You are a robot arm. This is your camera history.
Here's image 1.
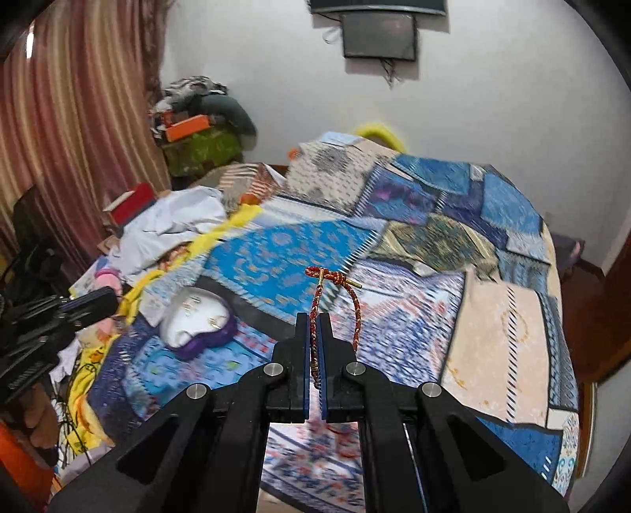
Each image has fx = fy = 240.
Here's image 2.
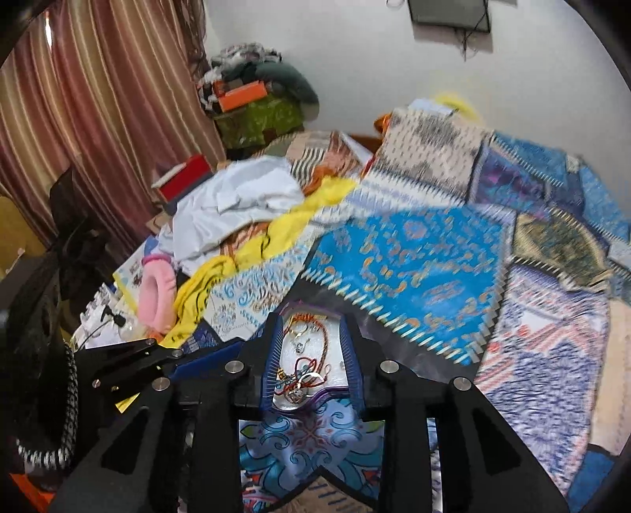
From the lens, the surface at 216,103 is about 1.218 meters away.
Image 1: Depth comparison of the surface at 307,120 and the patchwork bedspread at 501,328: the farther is the surface at 307,120.
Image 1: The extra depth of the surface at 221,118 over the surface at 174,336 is 1.085 meters.
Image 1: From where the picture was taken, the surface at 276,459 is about 0.148 meters away.
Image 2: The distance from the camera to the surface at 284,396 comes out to 0.170 meters.
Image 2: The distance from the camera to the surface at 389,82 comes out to 1.041 meters.
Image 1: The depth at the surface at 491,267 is 0.335 meters.
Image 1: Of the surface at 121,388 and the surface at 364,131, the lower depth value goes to the surface at 121,388.
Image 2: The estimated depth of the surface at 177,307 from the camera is 0.506 meters.
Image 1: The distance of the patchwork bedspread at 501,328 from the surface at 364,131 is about 1.329 meters.
